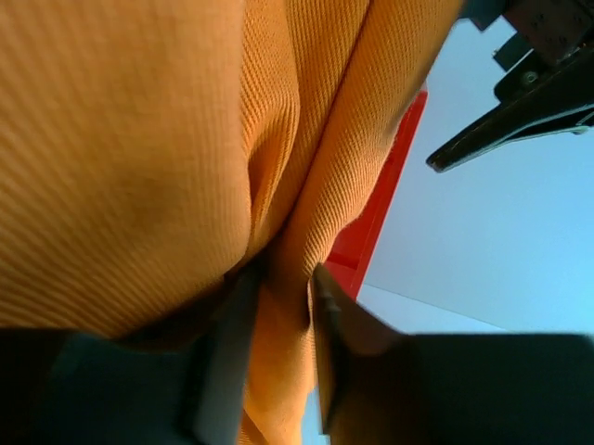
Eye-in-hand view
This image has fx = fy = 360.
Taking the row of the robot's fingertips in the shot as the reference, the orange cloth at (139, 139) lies above it.
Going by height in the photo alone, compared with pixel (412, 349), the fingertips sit higher.
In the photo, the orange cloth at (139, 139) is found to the left of the gripper.
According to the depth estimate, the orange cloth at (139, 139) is 0.07 m from the camera.
